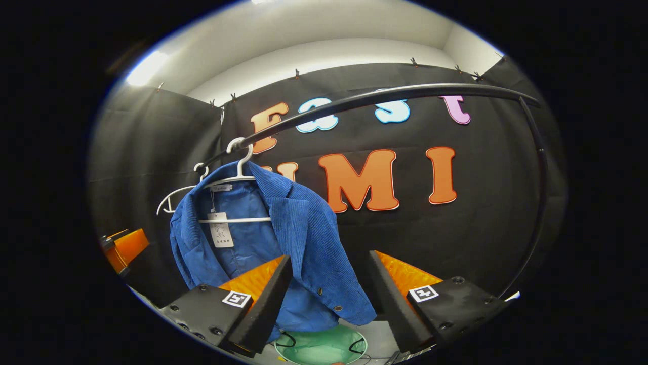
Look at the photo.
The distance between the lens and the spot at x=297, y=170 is 81 centimeters.
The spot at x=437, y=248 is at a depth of 62 centimeters.
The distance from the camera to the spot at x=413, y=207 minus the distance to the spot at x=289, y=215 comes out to 38 centimeters.
